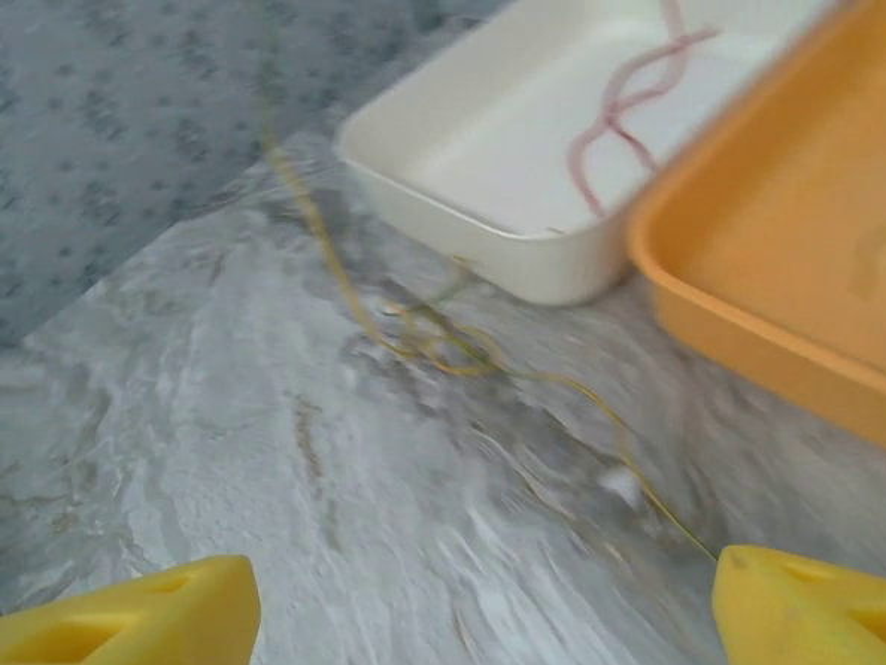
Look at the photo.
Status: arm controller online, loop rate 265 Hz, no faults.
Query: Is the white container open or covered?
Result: Open, with no lid
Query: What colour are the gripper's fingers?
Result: Yellow
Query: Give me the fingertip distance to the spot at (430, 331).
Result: 32.9 centimeters.
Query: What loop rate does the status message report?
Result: 265 Hz
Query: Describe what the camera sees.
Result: Two yellow gripper fingers reach in over a grey and white marbled surface with a thin yellow-green string lying loosely tangled across it. Beyond the string are a white tray holding a pinkish-red cord and an orange tray beside it. A greyish-blue surface with a dark floral pattern fills the upper left.
